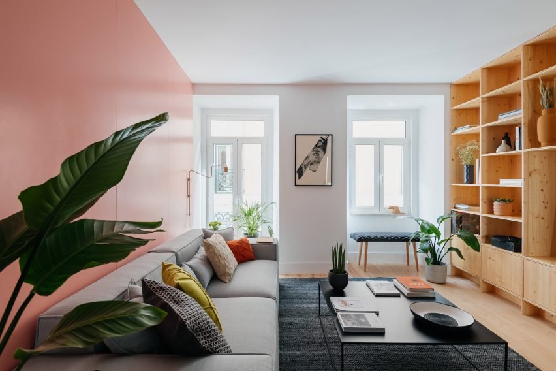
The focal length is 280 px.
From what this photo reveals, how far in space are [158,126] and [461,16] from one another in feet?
9.16

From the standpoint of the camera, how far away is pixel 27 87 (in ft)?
3.93

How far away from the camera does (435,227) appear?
3.63 metres

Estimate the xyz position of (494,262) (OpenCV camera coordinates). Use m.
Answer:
(2.40, 0.85, 3.13)

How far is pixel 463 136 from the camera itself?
3.88 metres

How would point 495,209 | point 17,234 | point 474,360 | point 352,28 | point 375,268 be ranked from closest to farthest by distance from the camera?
point 17,234 < point 474,360 < point 352,28 < point 495,209 < point 375,268

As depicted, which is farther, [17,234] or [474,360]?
[474,360]

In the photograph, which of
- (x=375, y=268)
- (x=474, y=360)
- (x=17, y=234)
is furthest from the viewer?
(x=375, y=268)

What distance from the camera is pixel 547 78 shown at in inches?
107

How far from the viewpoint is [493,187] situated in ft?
11.1

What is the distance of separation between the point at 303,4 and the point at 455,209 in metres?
3.22

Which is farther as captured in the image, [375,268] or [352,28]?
[375,268]

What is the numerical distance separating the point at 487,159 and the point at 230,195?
11.9ft

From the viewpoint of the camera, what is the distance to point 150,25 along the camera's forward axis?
8.21 feet

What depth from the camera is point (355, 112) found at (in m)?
4.71

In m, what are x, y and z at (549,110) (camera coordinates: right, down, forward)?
(2.48, -0.69, 2.59)

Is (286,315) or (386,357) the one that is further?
(286,315)

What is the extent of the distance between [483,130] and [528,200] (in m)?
1.00

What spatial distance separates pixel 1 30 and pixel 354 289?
8.47ft

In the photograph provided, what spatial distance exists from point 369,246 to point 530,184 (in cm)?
230

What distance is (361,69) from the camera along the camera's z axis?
3.49 metres

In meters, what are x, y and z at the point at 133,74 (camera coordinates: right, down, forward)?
(-1.10, -0.85, 2.15)

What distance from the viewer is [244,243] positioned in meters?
2.97
